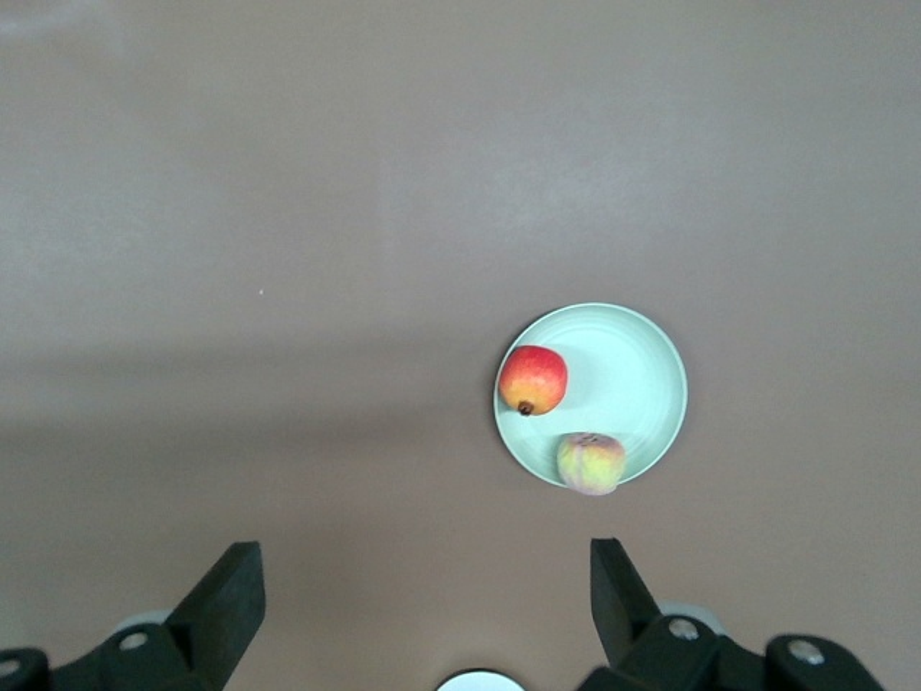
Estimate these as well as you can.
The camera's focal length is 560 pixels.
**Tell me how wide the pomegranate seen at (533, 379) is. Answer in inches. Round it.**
3 in

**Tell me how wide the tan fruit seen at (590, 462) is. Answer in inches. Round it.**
3 in

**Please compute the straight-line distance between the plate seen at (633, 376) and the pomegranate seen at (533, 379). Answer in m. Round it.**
0.15 m

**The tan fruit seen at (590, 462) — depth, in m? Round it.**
0.61 m

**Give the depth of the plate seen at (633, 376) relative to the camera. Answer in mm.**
657 mm

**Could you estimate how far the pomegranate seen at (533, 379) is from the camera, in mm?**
579 mm

